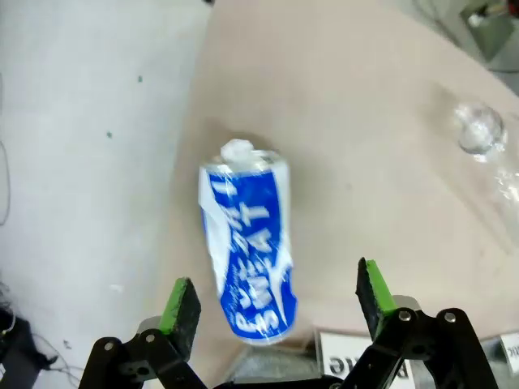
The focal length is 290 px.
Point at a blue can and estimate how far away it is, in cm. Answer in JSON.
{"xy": [246, 244], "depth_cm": 17.5}
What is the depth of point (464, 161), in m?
0.221
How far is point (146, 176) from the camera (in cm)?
106.7
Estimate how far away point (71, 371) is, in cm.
142.8
